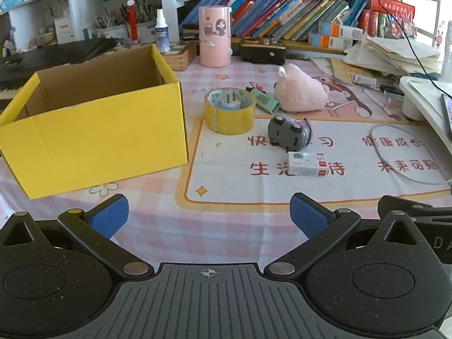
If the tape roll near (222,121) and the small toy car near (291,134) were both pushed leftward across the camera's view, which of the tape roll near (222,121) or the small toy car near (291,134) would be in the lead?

The tape roll

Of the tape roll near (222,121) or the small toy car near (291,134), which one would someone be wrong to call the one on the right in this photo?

The tape roll

